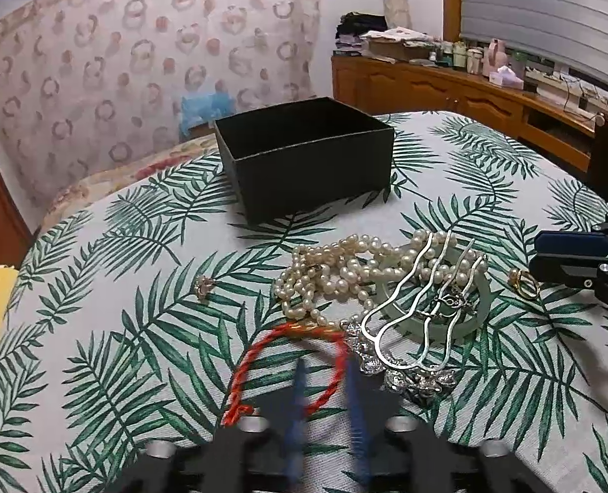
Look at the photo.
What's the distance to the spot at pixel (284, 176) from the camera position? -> 217mm
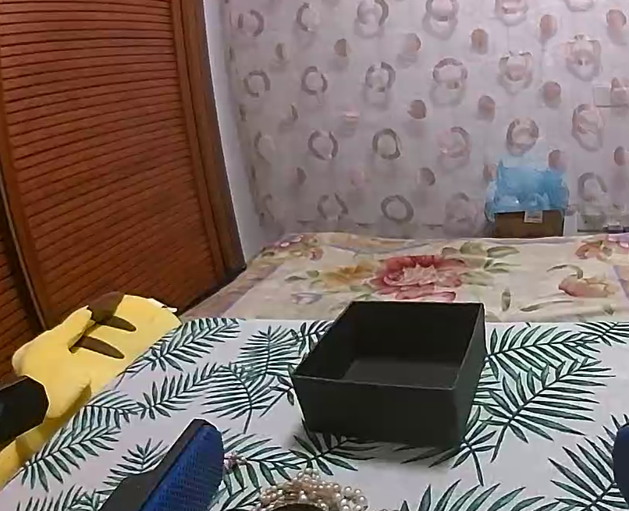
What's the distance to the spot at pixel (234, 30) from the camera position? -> 2314mm
